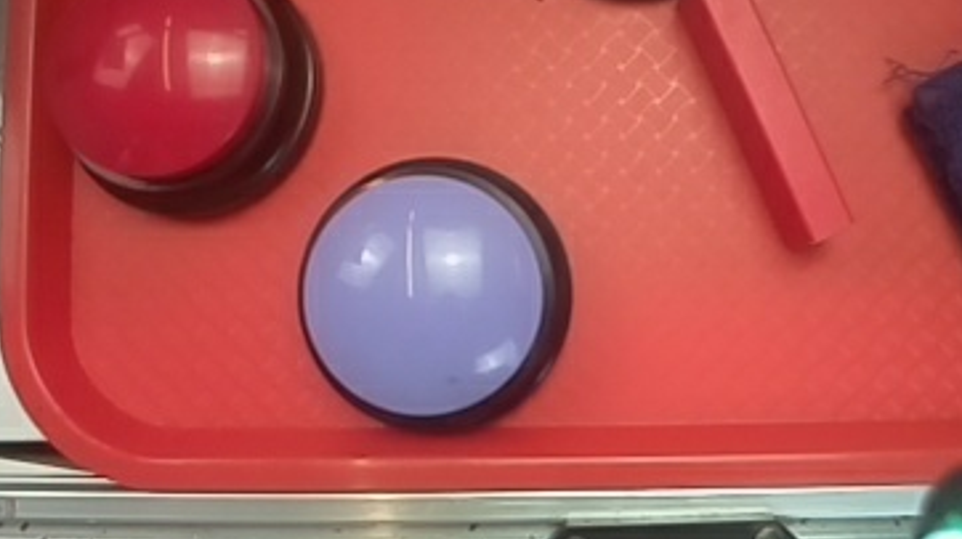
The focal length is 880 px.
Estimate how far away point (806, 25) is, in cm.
29.1
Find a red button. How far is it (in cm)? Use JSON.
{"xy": [160, 67], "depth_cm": 25.6}
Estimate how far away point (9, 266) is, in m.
0.277
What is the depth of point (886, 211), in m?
0.289
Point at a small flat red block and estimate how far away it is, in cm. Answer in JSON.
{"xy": [764, 99], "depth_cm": 26.0}
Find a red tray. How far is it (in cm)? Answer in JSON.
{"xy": [639, 370], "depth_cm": 28.7}
